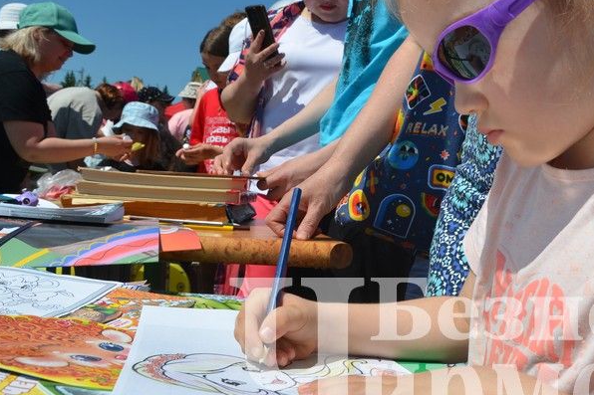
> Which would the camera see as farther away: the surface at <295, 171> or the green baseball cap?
The green baseball cap.
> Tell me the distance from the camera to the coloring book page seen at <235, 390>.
Approximately 862 mm.
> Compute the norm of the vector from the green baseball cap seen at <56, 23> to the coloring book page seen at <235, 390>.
Approximately 2350 mm.
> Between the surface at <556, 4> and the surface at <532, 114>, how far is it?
Approximately 94 mm.
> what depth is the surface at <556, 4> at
Approximately 904 mm.
